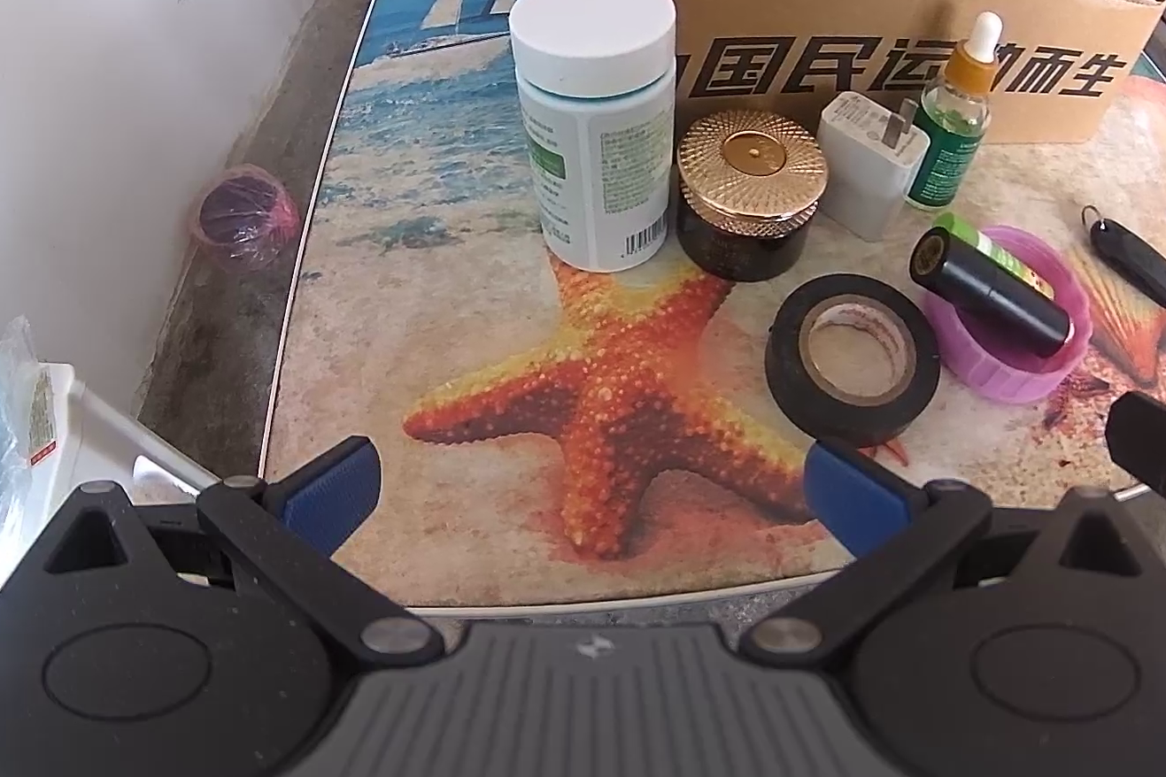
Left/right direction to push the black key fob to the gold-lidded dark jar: left.
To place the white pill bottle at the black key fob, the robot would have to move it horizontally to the right in the image.
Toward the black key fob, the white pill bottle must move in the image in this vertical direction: down.
